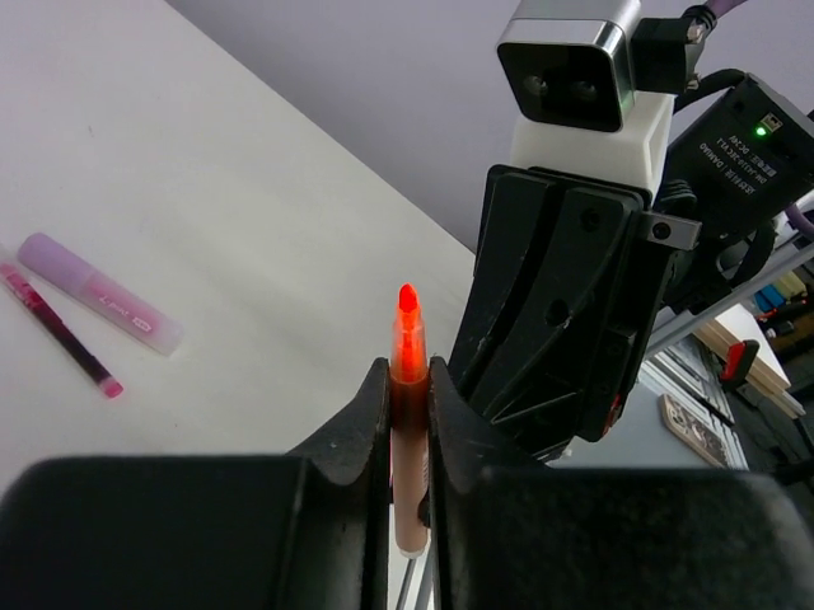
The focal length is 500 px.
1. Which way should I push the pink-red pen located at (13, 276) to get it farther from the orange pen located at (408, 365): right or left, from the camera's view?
left
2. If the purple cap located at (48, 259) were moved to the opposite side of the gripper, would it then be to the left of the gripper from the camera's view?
no
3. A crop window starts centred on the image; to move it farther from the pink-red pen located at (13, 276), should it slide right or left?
right
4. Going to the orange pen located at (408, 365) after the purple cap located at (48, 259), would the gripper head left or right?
right
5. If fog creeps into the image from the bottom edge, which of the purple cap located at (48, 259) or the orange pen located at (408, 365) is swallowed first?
the orange pen
